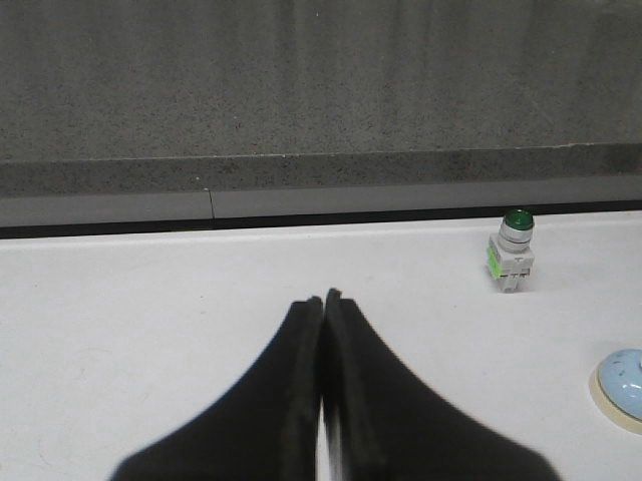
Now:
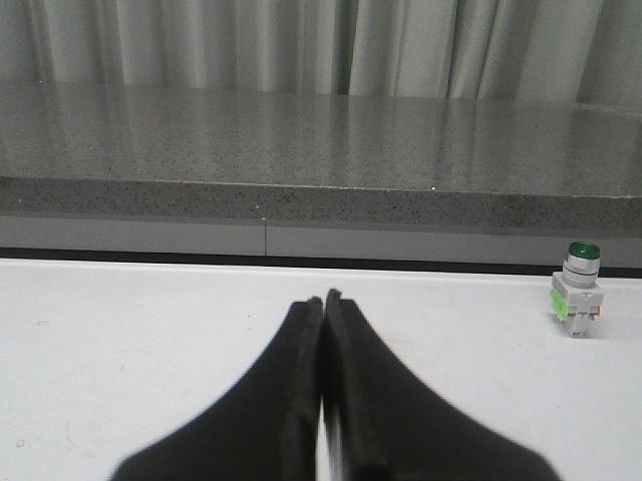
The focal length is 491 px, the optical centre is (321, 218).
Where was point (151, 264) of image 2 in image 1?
[95, 237]
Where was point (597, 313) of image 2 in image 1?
[527, 273]
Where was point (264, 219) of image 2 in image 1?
[206, 189]
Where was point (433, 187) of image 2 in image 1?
[379, 147]
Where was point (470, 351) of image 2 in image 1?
[412, 317]
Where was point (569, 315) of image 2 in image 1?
[502, 276]
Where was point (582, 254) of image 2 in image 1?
[517, 225]
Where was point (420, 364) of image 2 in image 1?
hidden
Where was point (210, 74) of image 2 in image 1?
out of view
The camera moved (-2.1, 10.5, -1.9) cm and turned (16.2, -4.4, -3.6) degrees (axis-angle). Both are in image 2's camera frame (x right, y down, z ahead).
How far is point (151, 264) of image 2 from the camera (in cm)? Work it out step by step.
Same point in image 1: (95, 237)
Lens distortion: small
Corrected for the turn = (95, 237) rotated by (-16.2, 4.4, 3.6) degrees = (125, 365)
Disparity in y = 365 - 264 = 101 px
Pixels from centre = 365 - 218 = 147 px
Depth = (focal length × move down - pixels from centre × move ahead) / disparity = (491 × 10.5 - 147 × (-1.9)) / 101 = (5155.5 - (-279.3)) / 101 = 5434.8 / 101 = 53.8 cm
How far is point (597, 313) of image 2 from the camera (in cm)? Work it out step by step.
Same point in image 1: (527, 273)
Lens distortion: small
Corrected for the turn = (527, 273) rotated by (-16.2, 4.4, 3.6) degrees = (583, 444)
Disparity in y = 444 - 313 = 131 px
Pixels from centre = 444 - 218 = 226 px
Depth = (focal length × move down - pixels from centre × move ahead) / disparity = (491 × 10.5 - 226 × (-1.9)) / 131 = (5155.5 - (-429.4)) / 131 = 5584.9 / 131 = 42.6 cm
